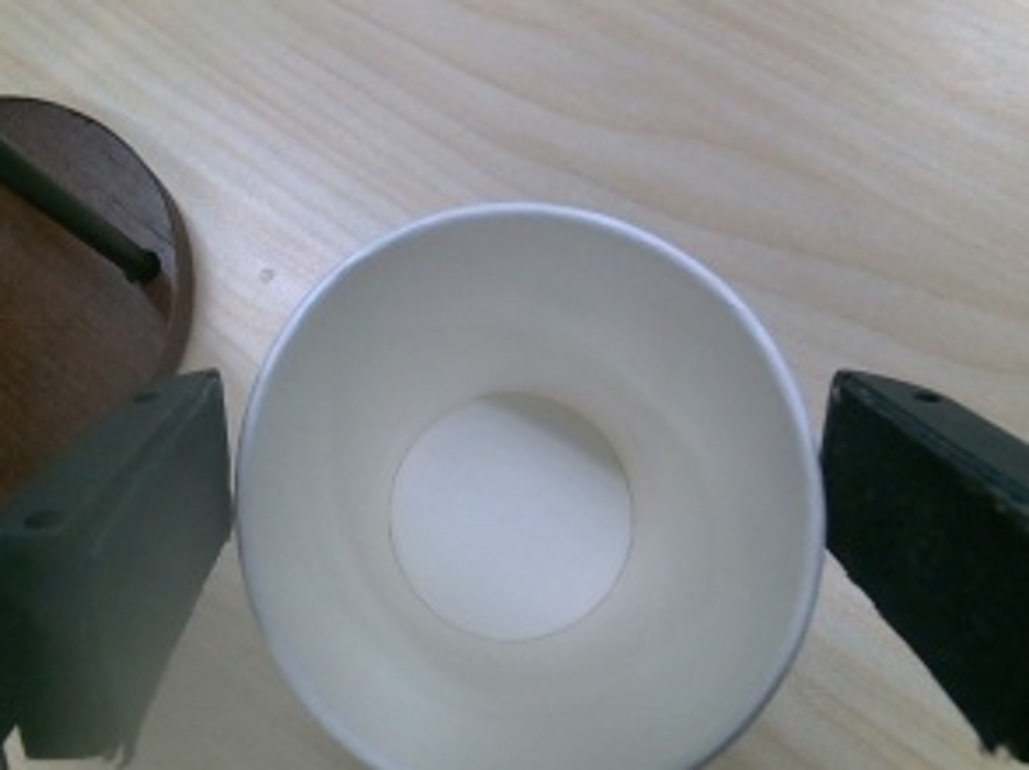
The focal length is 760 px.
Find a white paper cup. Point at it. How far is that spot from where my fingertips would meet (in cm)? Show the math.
Where the fingertips would meet: at (513, 407), depth ≈ 11.2 cm
White paper cup: at (533, 523), depth ≈ 16.7 cm
Ahead = object depth - fingertip depth = 16.7 - 11.2 = 5.5 cm
Right of the fingertips ≈ 0.9 cm
Down from the fingertips ≈ 2.9 cm
Distance = √(ahead² + right² + down²) = √(5.5² + 0.9² + 2.9²) = 6.3 cm
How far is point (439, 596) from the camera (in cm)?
16.4
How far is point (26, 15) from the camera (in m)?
0.210
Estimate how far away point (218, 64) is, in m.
0.202
